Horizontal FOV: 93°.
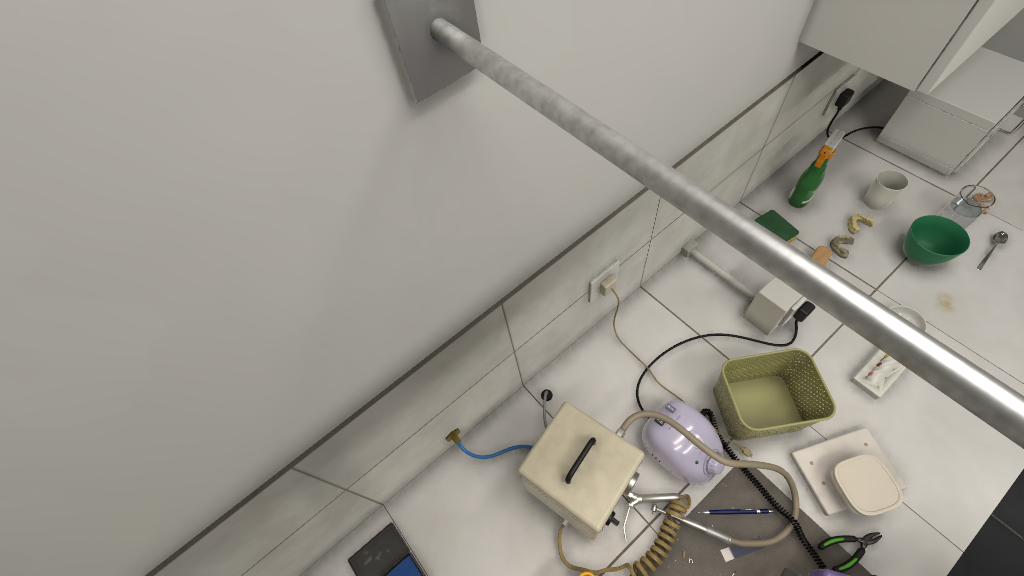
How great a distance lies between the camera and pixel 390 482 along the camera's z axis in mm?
997

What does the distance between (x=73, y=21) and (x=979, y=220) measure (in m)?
1.737

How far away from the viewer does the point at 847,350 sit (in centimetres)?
111.3

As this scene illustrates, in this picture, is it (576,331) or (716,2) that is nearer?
(716,2)

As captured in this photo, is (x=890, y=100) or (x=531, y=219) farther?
(x=890, y=100)

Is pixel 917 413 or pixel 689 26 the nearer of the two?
pixel 689 26

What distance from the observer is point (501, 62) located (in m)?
0.363

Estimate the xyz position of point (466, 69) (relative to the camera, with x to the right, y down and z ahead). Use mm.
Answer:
(-42, -203, 455)

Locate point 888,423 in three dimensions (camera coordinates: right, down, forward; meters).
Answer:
(0.789, 0.284, 1.025)

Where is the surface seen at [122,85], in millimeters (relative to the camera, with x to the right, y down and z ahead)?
(-243, -127, 306)

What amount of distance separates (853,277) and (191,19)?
1383 millimetres

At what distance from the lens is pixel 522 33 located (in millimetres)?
487

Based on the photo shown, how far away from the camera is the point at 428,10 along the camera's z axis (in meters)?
0.393

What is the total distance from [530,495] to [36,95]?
3.208ft

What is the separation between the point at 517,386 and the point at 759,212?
817 mm

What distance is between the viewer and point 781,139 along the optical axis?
48.87 inches

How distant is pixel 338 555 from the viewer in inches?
39.78

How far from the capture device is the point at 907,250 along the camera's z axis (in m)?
1.187

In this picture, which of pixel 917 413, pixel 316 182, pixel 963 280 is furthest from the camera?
pixel 963 280

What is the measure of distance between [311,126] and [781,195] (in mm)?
1323

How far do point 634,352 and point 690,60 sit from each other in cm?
66.0

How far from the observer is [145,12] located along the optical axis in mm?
291

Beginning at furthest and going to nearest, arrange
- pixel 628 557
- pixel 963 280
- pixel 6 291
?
1. pixel 963 280
2. pixel 628 557
3. pixel 6 291
